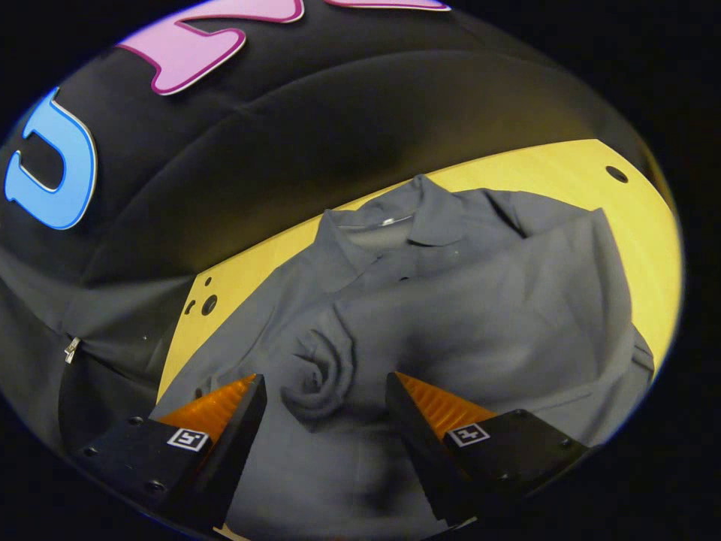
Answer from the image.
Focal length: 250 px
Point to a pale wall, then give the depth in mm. No pale wall visible.
Depth to the black cloth wall at pixel (257, 149), please. In mm, please. Digits only. 258
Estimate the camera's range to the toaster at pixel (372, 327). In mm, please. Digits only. Can't see any toaster.
